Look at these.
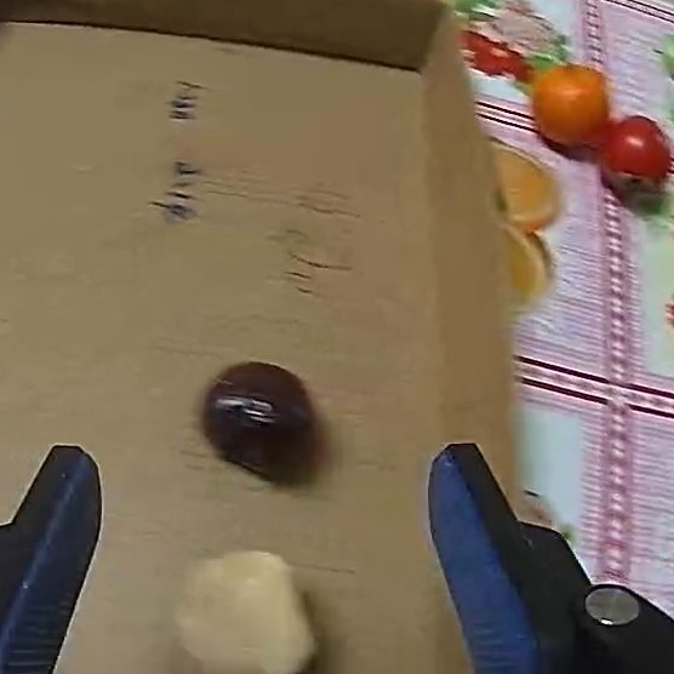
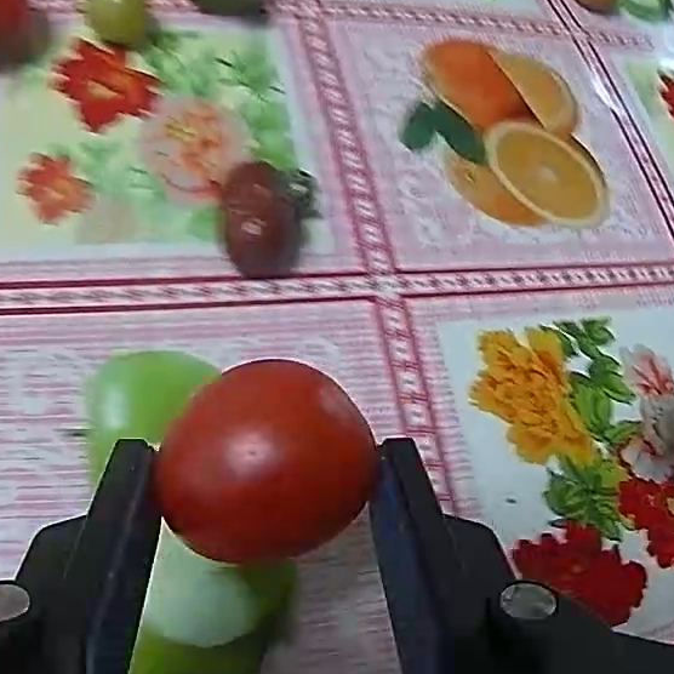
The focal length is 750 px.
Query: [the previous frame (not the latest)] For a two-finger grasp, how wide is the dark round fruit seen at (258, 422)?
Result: approximately 30mm
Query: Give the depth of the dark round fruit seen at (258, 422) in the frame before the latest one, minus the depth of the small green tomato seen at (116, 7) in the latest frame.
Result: -50mm
